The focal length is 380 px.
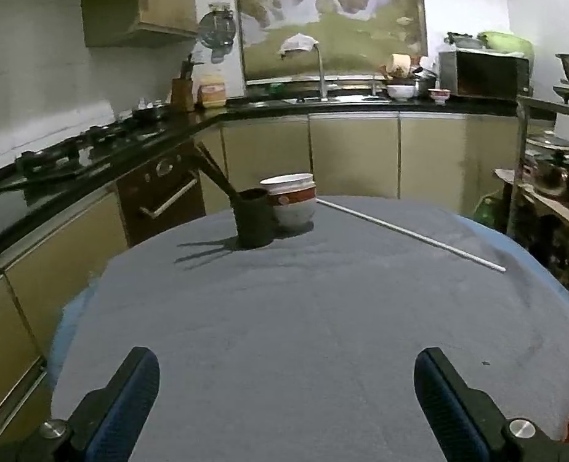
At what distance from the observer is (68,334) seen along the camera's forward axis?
52.7 centimetres

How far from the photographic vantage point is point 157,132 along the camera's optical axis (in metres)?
1.319

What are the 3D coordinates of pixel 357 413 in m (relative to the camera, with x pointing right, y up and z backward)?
(0.080, -0.197, -0.372)

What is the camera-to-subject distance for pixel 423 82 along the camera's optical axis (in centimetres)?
184.3

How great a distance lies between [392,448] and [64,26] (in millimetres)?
1866

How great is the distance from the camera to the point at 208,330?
0.528m

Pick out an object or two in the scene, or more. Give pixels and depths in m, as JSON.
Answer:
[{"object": "grey cloth", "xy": [316, 322], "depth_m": 0.528}, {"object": "long thin white stick", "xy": [408, 232], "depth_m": 0.762}]

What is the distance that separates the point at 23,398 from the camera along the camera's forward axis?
1.771ft

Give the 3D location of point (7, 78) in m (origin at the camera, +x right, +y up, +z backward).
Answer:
(-1.018, 0.581, -1.033)

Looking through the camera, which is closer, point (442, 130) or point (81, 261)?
point (81, 261)

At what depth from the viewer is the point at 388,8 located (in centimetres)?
195.8

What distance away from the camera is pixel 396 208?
903 millimetres

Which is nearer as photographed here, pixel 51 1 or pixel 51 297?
pixel 51 297

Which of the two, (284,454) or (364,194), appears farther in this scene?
(364,194)

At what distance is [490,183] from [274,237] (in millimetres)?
1424

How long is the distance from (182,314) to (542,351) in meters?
0.537

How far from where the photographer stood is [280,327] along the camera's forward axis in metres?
0.524

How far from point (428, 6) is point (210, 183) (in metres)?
1.674
